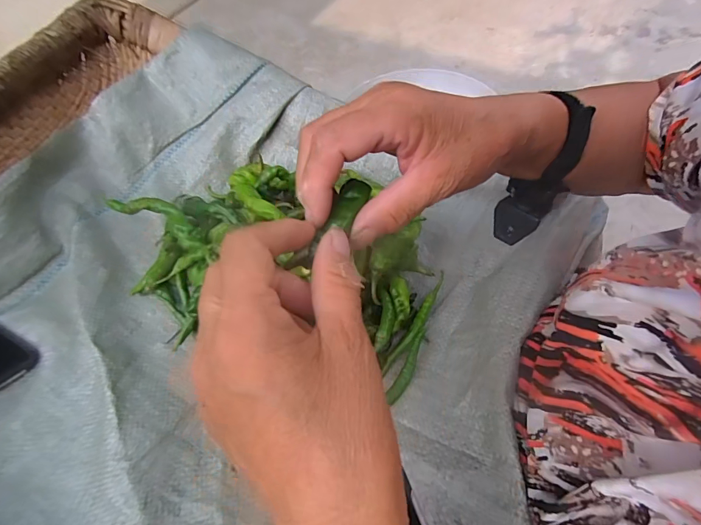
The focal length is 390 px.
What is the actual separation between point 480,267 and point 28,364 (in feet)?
1.454

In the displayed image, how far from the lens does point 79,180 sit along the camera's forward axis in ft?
1.404

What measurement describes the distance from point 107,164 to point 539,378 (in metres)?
0.483

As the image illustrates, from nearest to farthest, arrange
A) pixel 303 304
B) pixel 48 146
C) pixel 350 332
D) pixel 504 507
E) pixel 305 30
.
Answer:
pixel 350 332 < pixel 303 304 < pixel 504 507 < pixel 48 146 < pixel 305 30

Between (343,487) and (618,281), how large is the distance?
218 millimetres

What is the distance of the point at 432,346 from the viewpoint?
0.380 metres

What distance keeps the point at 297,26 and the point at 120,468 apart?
179.5cm

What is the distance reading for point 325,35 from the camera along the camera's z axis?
1.676 m

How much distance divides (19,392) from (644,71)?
6.487 feet

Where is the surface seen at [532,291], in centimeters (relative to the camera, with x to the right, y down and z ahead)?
(17.6, 2.8, 37.8)

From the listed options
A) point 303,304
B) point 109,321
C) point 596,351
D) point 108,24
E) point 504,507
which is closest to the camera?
point 303,304

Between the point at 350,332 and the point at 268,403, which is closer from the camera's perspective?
the point at 268,403

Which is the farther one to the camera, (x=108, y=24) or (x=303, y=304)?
(x=108, y=24)

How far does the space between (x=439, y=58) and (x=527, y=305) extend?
1516mm

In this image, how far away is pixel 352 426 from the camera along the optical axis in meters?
0.131

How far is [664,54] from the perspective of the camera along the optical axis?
1.517 metres

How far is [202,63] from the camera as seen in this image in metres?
0.460

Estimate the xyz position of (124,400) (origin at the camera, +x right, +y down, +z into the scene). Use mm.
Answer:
(-189, 116, 327)

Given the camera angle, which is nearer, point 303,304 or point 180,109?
point 303,304

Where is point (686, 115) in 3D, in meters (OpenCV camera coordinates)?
(0.228, -0.100, 0.266)

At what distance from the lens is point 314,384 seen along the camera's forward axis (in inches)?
5.25

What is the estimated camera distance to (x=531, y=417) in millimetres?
286

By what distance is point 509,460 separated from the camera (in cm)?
28.8
